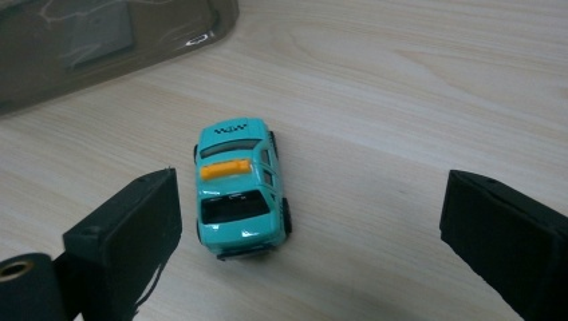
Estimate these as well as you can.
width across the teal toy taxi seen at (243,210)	4 cm
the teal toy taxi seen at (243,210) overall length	6 cm
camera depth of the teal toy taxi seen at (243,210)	12 cm
